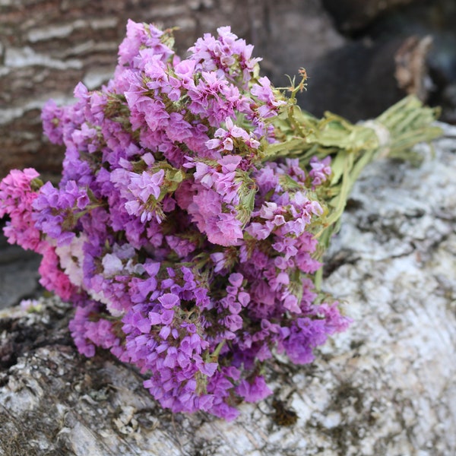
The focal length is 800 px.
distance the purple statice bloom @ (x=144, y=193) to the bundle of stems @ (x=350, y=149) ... 0.250 metres
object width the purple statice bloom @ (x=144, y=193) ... 0.027 metres
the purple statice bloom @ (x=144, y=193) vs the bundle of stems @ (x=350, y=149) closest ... the purple statice bloom
